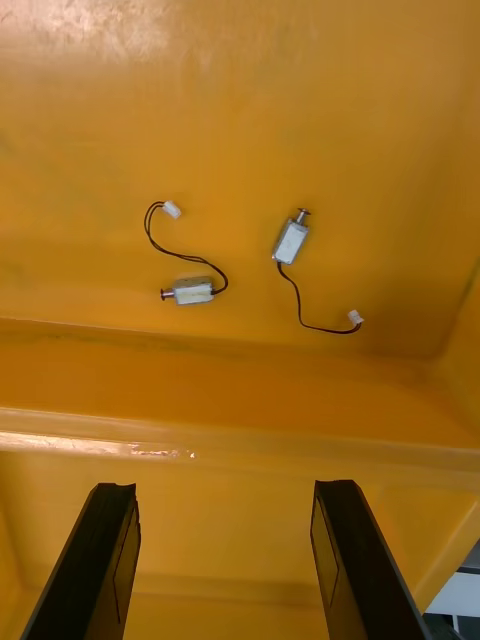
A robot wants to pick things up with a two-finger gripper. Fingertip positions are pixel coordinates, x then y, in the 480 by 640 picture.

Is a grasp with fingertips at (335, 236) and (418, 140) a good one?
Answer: No

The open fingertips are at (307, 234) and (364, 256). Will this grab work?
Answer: No

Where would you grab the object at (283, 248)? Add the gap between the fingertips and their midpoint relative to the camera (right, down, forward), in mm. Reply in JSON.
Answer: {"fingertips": [[262, 220], [321, 245]], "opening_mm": 33, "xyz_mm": [32, -39, 201]}

